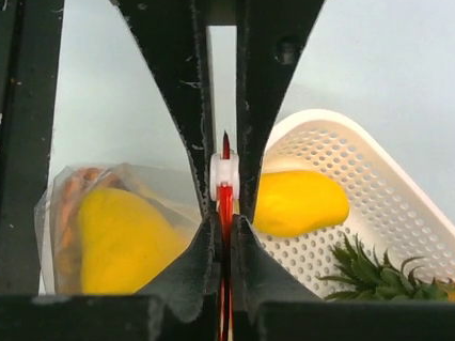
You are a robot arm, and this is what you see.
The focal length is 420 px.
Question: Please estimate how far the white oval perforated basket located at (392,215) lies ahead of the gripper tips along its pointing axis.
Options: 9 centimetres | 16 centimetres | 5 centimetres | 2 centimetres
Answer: 16 centimetres

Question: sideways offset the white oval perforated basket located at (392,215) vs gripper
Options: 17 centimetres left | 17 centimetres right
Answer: 17 centimetres right

